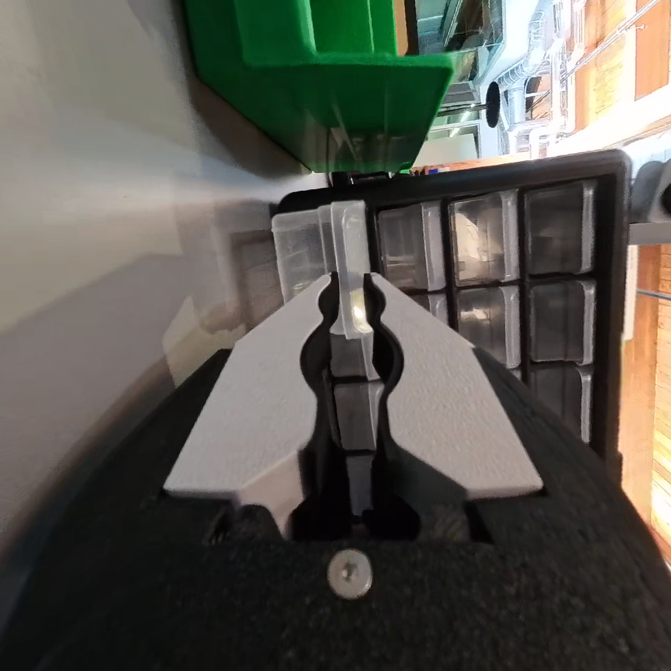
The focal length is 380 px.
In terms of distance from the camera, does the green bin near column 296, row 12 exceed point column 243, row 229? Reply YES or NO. NO
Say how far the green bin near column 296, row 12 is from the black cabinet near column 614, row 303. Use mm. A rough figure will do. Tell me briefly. It comes to 227 mm.
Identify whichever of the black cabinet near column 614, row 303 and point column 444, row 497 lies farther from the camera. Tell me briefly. The black cabinet near column 614, row 303, it's more distant.
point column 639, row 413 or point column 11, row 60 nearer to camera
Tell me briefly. Going with point column 11, row 60.
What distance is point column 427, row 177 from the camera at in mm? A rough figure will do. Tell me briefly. Its depth is about 217 mm.
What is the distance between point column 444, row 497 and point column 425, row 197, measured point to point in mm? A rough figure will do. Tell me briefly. It's about 194 mm.
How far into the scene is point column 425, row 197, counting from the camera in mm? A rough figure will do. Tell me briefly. Roughly 220 mm from the viewpoint.
